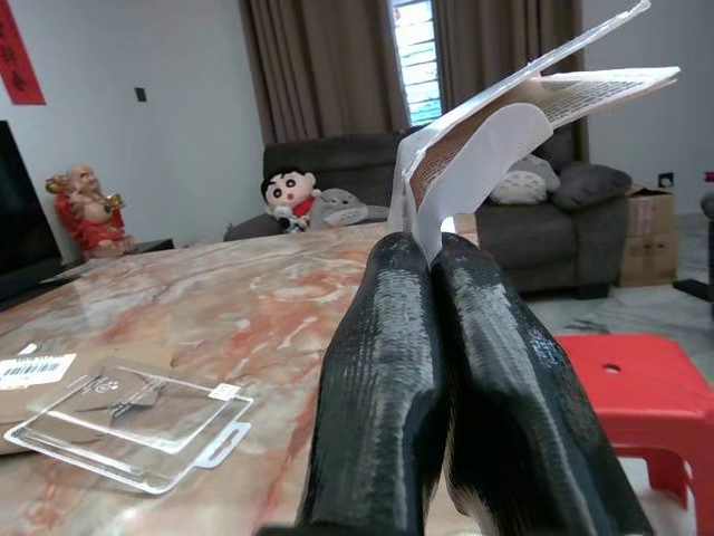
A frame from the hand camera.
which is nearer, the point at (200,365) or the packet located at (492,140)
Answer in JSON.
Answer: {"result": "packet located at (492,140)"}
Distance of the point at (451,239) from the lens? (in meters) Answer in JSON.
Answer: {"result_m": 0.086}
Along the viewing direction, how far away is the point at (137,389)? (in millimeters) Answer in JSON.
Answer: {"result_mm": 438}
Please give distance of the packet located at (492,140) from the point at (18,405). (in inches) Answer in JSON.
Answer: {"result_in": 19.7}
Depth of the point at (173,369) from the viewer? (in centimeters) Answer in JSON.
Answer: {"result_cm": 48.7}
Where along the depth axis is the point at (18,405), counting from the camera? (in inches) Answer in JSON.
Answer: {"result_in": 16.5}
